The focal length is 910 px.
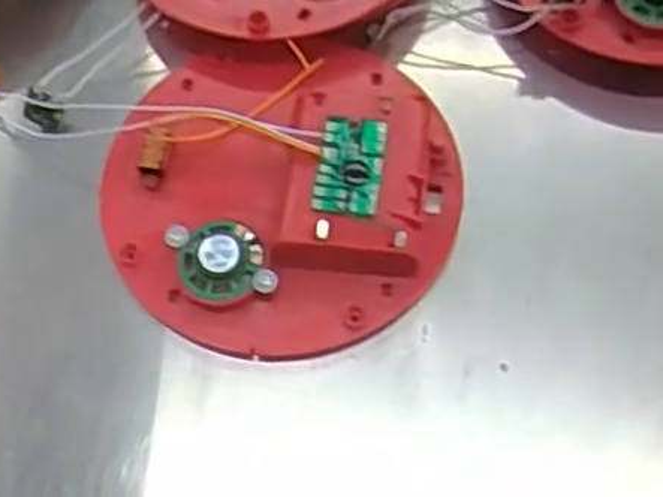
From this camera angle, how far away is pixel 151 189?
1.039ft

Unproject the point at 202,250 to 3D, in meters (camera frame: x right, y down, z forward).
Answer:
(-0.042, 0.001, 0.296)

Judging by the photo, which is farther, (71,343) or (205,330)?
(71,343)

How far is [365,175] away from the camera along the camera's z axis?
0.298 m

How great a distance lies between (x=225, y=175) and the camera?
323 mm

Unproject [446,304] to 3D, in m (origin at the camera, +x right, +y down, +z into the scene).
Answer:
(0.038, 0.019, 0.303)

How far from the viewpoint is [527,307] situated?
0.300 metres

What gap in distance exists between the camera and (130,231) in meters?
0.309

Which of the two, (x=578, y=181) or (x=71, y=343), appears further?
(x=71, y=343)

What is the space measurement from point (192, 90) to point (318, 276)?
91 mm

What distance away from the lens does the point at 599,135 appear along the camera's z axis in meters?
0.333

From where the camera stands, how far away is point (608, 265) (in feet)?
0.998

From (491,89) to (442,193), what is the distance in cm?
5.8

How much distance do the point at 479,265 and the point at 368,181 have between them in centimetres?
4.8

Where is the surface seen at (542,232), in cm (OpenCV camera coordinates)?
(7.3, -0.5, 31.2)

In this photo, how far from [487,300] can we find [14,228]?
32.8 centimetres

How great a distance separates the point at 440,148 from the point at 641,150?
7.6cm

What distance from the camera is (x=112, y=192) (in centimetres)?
31.5

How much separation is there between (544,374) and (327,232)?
3.26 inches

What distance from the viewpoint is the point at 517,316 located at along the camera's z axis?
29.9 centimetres

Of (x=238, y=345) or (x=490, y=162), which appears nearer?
(x=238, y=345)

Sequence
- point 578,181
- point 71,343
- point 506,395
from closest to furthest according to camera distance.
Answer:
1. point 506,395
2. point 578,181
3. point 71,343

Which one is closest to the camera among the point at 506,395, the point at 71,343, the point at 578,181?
the point at 506,395
